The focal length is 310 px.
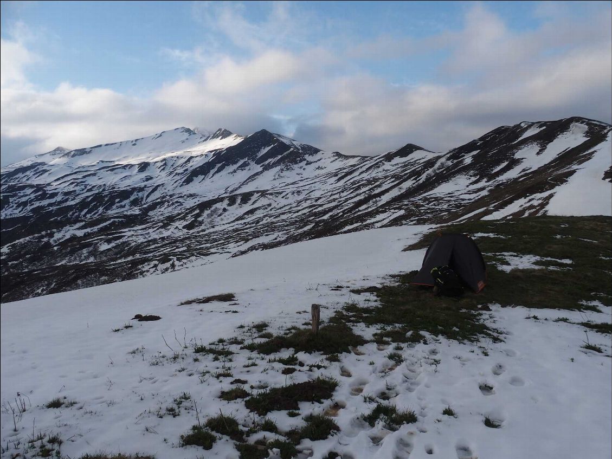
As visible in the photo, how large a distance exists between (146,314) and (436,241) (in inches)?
579

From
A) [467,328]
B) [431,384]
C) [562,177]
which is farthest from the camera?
[562,177]

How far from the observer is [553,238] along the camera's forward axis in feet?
71.5

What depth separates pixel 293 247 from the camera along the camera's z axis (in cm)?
3419

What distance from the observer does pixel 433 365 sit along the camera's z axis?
8284 millimetres

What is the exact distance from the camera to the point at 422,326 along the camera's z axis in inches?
434

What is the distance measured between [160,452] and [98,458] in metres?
0.89

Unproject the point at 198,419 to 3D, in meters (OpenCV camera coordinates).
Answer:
(-2.01, 3.57, 5.82)

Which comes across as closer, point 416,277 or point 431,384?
point 431,384

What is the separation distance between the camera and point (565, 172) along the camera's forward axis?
53000mm

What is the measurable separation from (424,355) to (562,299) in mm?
9133

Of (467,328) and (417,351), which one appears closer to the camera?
(417,351)

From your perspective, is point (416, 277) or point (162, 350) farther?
point (416, 277)

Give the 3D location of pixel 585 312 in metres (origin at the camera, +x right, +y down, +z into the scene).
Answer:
(11.17, 3.33, 12.41)

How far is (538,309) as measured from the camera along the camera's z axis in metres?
12.9

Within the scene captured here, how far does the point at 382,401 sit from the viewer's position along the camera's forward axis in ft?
22.0

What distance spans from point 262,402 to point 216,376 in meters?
1.72

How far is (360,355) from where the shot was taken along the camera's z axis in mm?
8870

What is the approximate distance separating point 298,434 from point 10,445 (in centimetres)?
487

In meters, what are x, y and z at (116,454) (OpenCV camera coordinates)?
(-3.05, 3.63, 5.00)

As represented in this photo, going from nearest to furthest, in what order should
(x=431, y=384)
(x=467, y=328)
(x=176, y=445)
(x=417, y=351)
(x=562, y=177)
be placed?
(x=176, y=445) < (x=431, y=384) < (x=417, y=351) < (x=467, y=328) < (x=562, y=177)

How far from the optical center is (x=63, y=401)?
653 cm

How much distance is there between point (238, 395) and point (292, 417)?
1.33 meters
